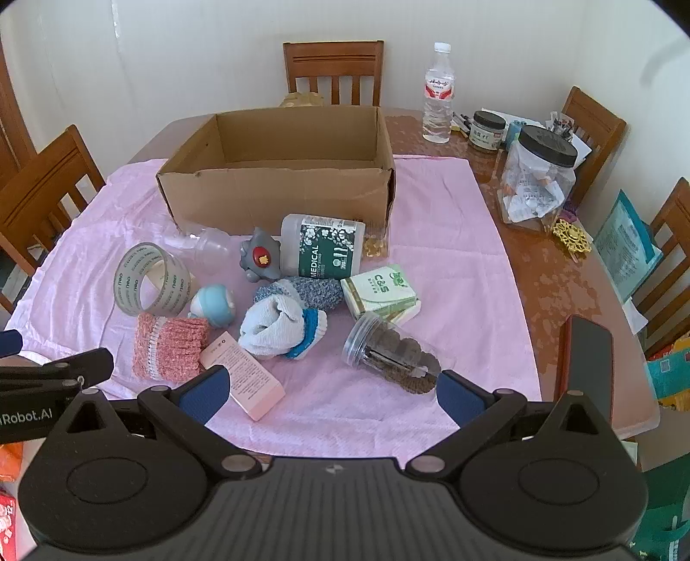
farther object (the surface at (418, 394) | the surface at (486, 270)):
The surface at (486, 270).
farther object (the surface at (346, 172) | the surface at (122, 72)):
The surface at (122, 72).
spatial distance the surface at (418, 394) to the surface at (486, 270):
0.19 metres.
